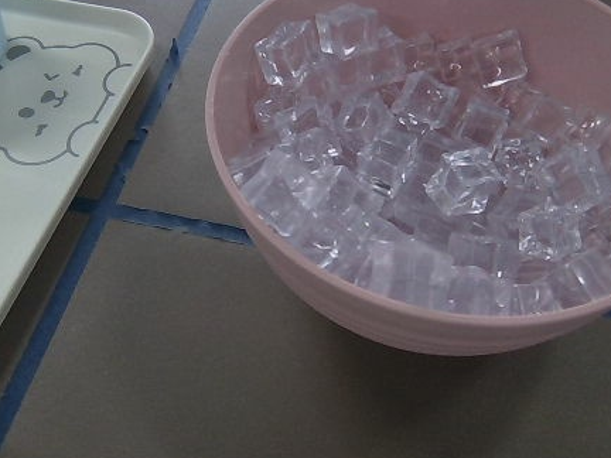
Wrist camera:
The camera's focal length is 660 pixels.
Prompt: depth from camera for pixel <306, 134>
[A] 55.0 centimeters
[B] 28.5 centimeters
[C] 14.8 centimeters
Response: B

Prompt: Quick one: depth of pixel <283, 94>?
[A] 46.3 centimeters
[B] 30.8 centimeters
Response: B

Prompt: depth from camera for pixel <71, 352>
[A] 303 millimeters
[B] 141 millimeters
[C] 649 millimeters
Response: A

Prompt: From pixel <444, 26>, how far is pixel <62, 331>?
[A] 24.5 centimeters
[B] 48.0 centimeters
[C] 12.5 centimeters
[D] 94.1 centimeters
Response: A

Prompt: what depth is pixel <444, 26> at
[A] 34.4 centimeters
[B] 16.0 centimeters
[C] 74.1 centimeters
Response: A

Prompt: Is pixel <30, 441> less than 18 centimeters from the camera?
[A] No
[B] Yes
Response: A

